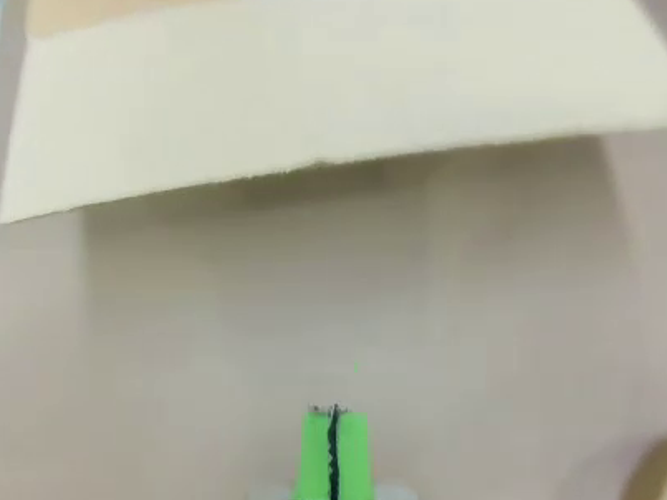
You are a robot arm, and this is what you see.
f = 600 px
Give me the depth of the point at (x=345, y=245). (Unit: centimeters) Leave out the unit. 37.7
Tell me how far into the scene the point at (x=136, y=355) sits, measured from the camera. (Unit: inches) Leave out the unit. 14.0
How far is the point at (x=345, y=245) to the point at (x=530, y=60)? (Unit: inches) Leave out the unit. 6.4
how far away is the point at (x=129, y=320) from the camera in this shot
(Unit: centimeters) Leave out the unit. 36.0
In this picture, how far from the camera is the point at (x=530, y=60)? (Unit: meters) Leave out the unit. 0.273
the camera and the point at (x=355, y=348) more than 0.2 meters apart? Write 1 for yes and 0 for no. 1
